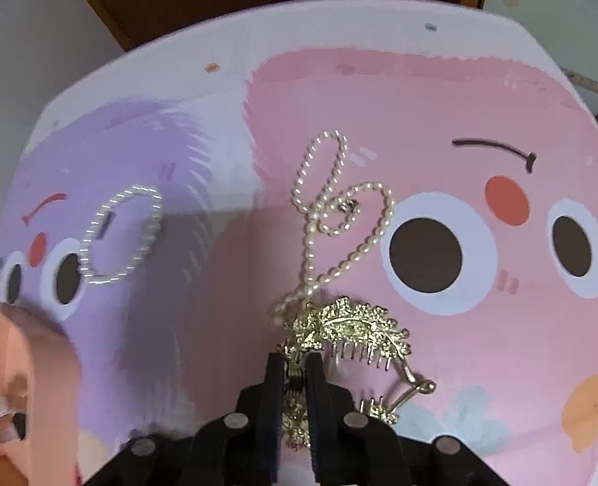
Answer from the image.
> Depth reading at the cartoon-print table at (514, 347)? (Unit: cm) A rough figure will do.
Approximately 12 centimeters.
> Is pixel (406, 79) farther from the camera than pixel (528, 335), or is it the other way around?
Pixel (406, 79).
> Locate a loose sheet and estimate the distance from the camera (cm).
Loose sheet not found.
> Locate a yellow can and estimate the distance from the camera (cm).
Not in the image.
